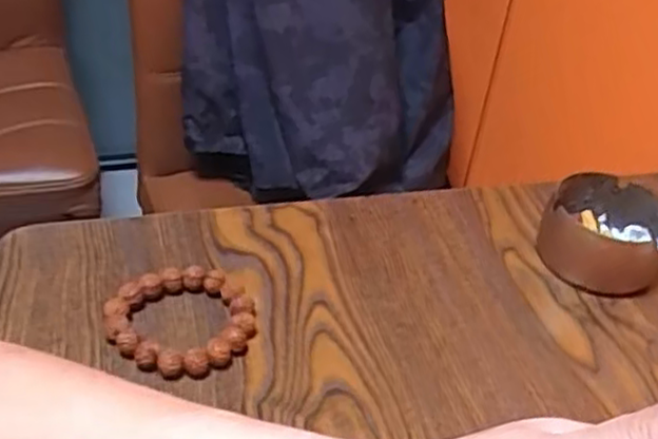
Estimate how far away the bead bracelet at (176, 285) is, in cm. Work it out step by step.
Opposite edges: (102, 320), (258, 320)
True size ≈ 9.5 cm
Apparent size = 258 − 102 = 156 px
Focal length ≈ 760 px
Depth = focal length × true size / apparent size = 760 × 9.5 / 156 = 46.3 cm
